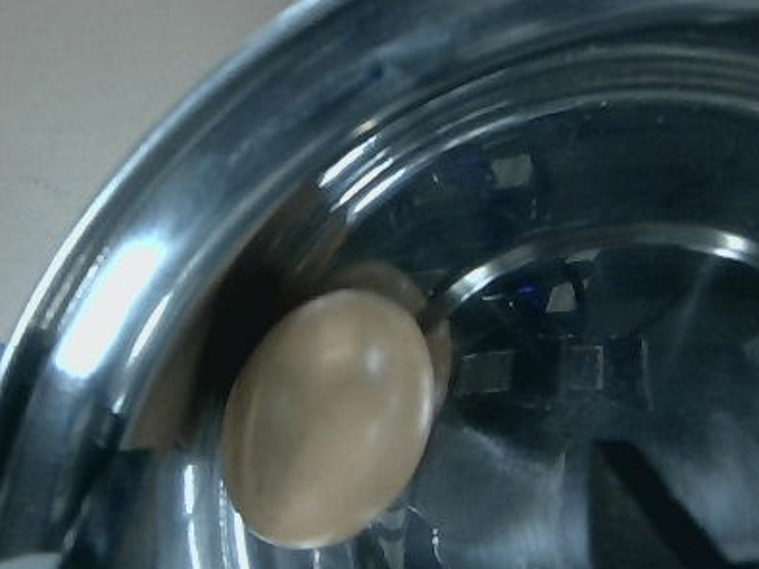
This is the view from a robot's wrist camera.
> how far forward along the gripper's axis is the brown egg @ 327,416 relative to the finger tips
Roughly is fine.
Approx. 3cm.
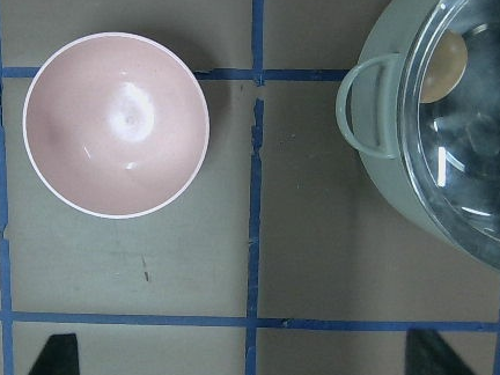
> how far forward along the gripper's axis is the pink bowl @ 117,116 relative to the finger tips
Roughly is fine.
Approx. 33cm.
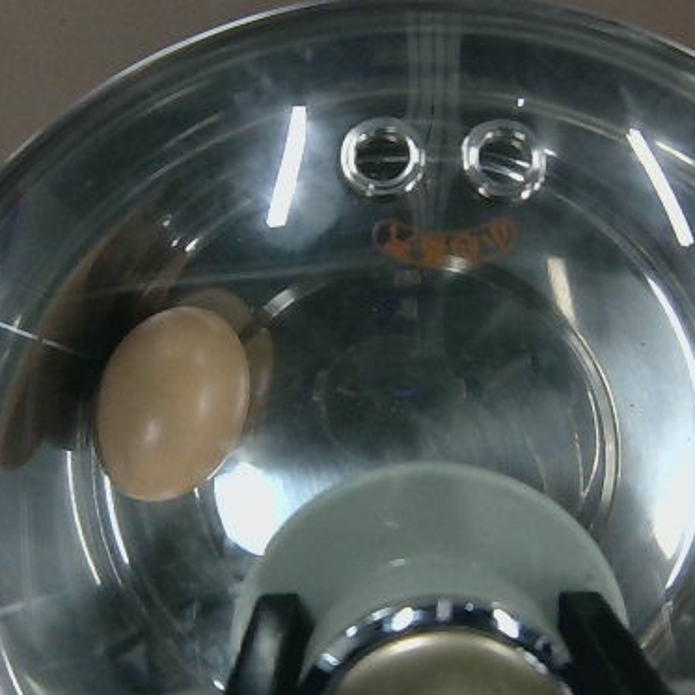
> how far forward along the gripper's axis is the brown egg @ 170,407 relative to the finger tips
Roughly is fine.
Approx. 8cm.
